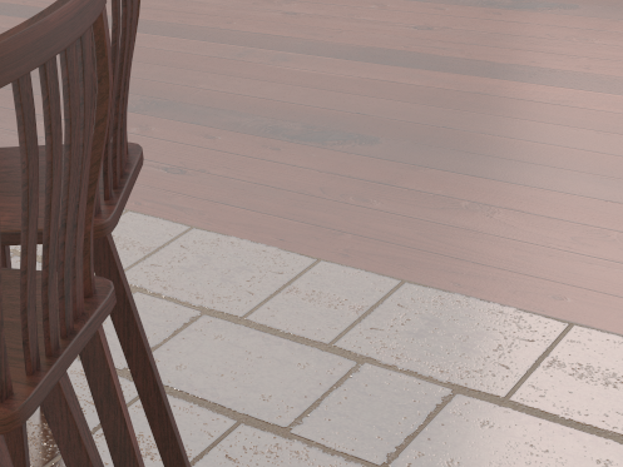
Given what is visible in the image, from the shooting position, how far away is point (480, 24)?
18.5ft

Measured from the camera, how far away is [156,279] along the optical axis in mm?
3461

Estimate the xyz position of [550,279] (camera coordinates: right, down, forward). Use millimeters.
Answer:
(695, 137, 3316)

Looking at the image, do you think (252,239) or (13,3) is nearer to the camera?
(252,239)

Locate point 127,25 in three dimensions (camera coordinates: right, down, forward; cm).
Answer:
(-31, -34, 184)

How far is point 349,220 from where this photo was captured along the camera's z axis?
3750 millimetres

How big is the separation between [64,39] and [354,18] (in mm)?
4713

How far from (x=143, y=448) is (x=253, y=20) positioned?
373cm

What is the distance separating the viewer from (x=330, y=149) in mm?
4320

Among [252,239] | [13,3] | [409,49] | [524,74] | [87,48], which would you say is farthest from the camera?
[13,3]

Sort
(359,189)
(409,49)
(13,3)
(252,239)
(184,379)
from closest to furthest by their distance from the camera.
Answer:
(184,379) < (252,239) < (359,189) < (409,49) < (13,3)

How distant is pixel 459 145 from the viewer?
14.0 ft

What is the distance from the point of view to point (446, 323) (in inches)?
123

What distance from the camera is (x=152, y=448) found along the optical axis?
268 centimetres

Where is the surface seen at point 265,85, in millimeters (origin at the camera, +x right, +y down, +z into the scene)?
(-211, -664, 5046)

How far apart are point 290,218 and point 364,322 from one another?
740 mm

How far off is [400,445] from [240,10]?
4011 mm

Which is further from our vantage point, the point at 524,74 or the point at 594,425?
the point at 524,74

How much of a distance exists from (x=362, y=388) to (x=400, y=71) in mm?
2496

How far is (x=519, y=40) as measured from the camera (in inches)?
211

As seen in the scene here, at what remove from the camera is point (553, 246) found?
138 inches

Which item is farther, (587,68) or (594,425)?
(587,68)

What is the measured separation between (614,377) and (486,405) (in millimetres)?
342
